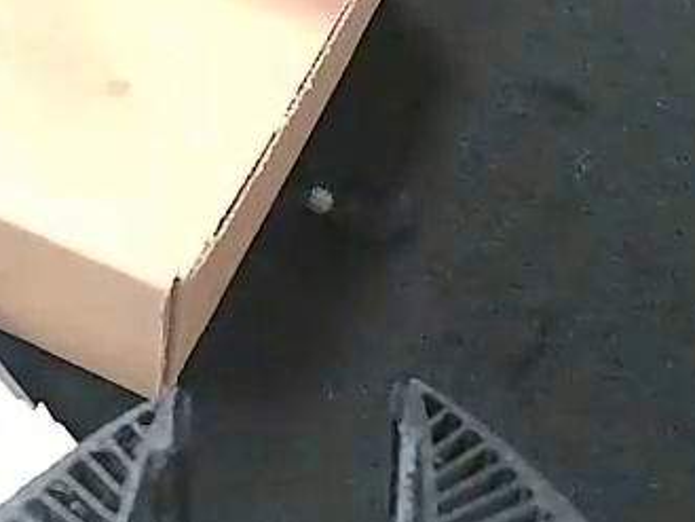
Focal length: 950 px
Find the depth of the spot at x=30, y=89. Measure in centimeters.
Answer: 27.9
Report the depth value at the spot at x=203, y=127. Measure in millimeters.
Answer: 283
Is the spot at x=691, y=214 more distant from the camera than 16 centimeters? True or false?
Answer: true
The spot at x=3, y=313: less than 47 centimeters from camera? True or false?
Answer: true
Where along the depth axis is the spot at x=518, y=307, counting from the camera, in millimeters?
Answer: 264
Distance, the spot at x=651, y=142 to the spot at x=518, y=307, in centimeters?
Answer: 7.7
